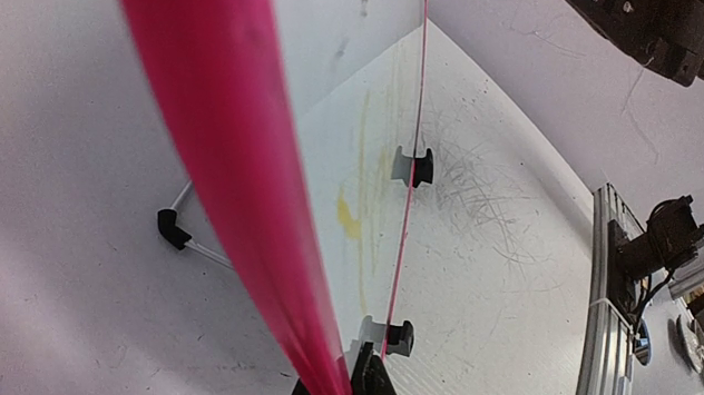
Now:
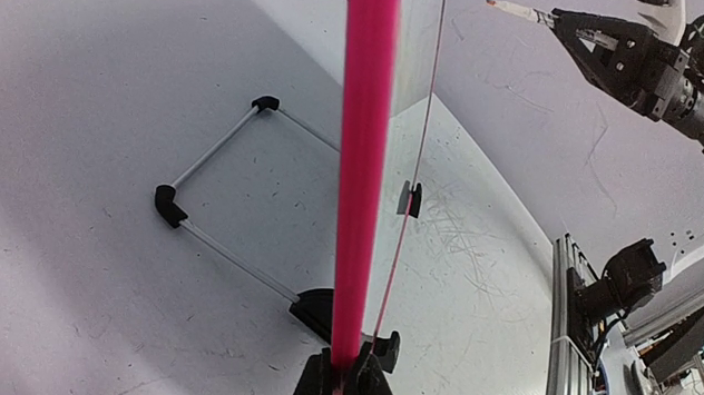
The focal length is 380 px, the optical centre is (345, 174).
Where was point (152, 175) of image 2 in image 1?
[152, 199]
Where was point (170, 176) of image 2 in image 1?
[170, 196]
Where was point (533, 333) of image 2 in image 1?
[569, 299]
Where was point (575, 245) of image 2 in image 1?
[617, 194]
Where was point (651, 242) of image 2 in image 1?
[690, 199]
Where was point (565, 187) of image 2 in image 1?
[603, 135]
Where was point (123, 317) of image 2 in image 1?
[137, 345]
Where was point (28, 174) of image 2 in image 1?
[35, 222]
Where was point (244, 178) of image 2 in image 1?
hidden
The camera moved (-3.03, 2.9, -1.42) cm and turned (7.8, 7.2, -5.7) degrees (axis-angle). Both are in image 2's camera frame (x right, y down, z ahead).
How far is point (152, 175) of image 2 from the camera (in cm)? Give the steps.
Same point in image 1: (152, 199)
Lens distortion: too large to triangulate
Depth by eye: about 20.4 cm
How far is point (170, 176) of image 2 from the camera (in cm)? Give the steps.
Same point in image 1: (170, 196)
Lens distortion: too large to triangulate
Depth by eye: about 21.3 cm
